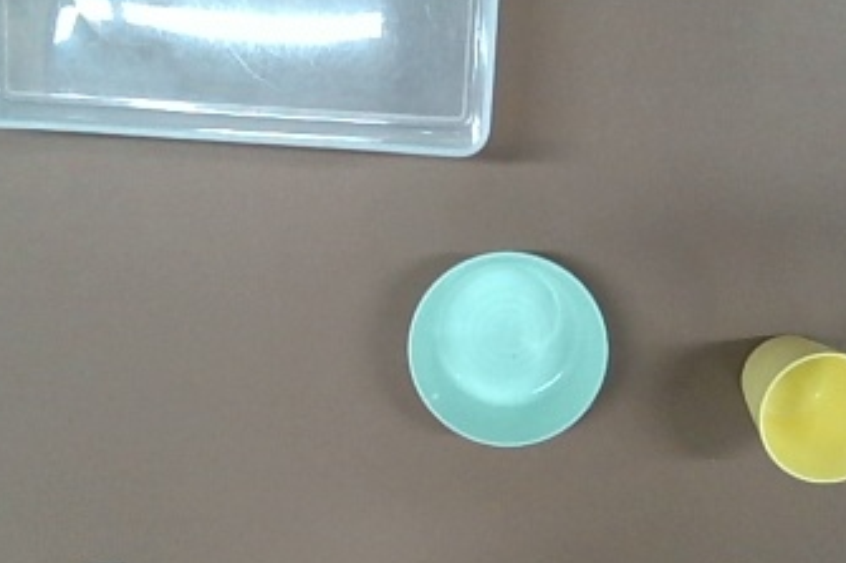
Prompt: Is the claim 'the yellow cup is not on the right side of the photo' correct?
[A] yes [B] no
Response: [B] no

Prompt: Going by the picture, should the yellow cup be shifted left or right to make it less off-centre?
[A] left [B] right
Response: [A] left

